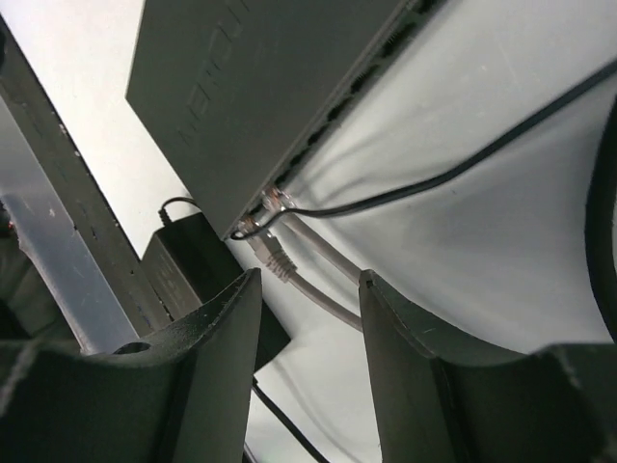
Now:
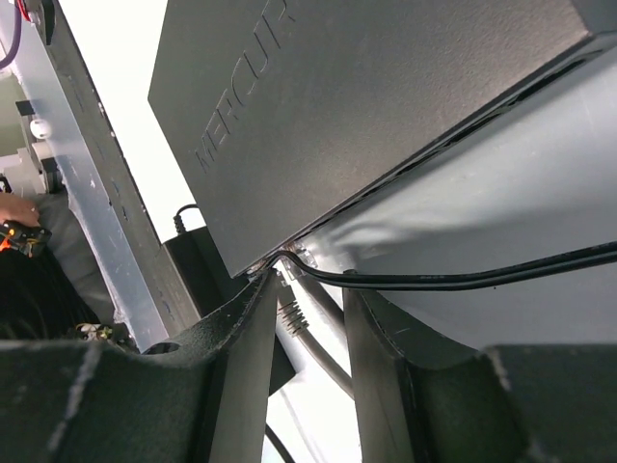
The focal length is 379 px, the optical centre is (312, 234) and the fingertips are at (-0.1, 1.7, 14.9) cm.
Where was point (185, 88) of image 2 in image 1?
[167, 73]
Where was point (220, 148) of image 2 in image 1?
[202, 116]
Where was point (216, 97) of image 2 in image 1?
[195, 72]
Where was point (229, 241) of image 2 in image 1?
[216, 203]
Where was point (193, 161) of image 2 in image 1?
[175, 140]
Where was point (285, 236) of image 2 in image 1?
[266, 175]
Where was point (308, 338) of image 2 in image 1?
[300, 280]
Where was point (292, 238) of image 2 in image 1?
[272, 179]
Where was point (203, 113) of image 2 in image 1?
[183, 90]
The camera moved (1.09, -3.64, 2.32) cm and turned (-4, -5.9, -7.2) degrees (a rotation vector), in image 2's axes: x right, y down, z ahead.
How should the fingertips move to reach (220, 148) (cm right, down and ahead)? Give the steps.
In image 1: (202, 116)
Lens distortion: small
With the camera's turn undone = (202, 116) rotated by (4, 5.9, 7.2) degrees = (258, 79)
Shift in y = 79 - 148 = -69 px
Pixels from centre = 79 - 234 = -155 px
Depth = (focal length × move down - pixels from centre × move ahead) / shift = (379 × (-3.64) - (-155) × 2.32) / (-69) = (-1379.56 - (-359.6)) / (-69) = -1019.96 / (-69) = 14.8 cm
Right of the camera = (x - centre x) × depth / focal length = (220 - 312) × 14.8 / 379 = -3.6 cm
Down from the camera = (y - centre y) × depth / focal length = (148 - 234) × 14.8 / 379 = -3.4 cm
From the fingertips = (right, down, depth) - fingertips = (-3.6, -3.4, 14.8) - (-0.1, 1.7, 14.9) = (-3.5, -5.1, -0.1) cm
Between the fingers? no
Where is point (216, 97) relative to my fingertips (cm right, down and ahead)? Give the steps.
In image 1: (195, 72)
Lens distortion: small
With the camera's turn undone = (195, 72) rotated by (4, 5.9, 7.2) degrees = (256, 33)
Shift in y = 33 - 97 = -64 px
Pixels from centre = 33 - 234 = -201 px
Depth = (focal length × move down - pixels from centre × move ahead) / shift = (379 × (-3.64) - (-201) × 2.32) / (-64) = (-1379.56 - (-466.32)) / (-64) = -913.24 / (-64) = 14.3 cm
Right of the camera = (x - centre x) × depth / focal length = (216 - 312) × 14.3 / 379 = -3.6 cm
Down from the camera = (y - centre y) × depth / focal length = (97 - 234) × 14.3 / 379 = -5.2 cm
From the fingertips = (right, down, depth) - fingertips = (-3.6, -5.2, 14.3) - (-0.1, 1.7, 14.9) = (-3.5, -6.9, -0.6) cm
Between the fingers? no
